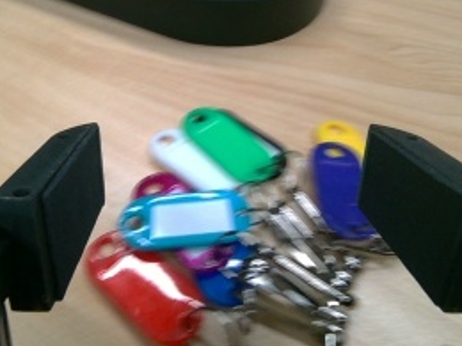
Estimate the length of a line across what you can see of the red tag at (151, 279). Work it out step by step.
Real size ≈ 2.1 cm
Opposite edges: (123, 311), (167, 262)
Apparent size = √((167 - 123)² + (311 - 262)²) = 66 px
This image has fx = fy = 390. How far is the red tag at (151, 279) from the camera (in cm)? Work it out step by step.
Depth = focal length · real size / apparent size = 390 · 2.1 / 66 = 12.4 cm
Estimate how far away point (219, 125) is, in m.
0.172
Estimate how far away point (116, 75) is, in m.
0.200
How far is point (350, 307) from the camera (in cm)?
13.0
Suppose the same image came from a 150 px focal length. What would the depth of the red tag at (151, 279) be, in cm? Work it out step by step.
Depth = focal length · real size / apparent size = 150 · 2.1 / 66 = 4.8 cm
